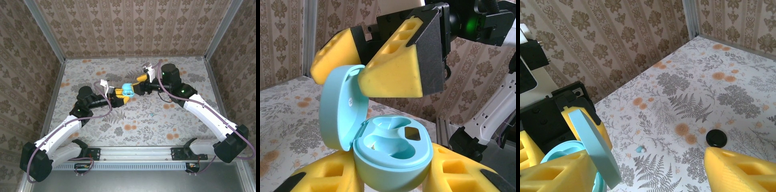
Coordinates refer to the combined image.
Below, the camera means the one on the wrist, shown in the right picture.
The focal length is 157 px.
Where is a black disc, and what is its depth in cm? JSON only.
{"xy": [716, 138], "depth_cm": 38.3}
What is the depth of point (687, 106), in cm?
50.3
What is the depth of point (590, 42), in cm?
62.5
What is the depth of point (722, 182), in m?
0.074
